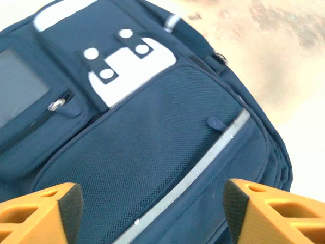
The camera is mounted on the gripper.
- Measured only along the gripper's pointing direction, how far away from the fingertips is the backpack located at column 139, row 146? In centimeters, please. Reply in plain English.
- The forward offset of the backpack located at column 139, row 146 from the gripper's fingertips along the gripper's pointing direction is 11.4 centimeters.
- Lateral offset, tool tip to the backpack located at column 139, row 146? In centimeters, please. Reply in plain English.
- To be in line with the backpack located at column 139, row 146, the fingertips should slide 1.3 centimeters left.
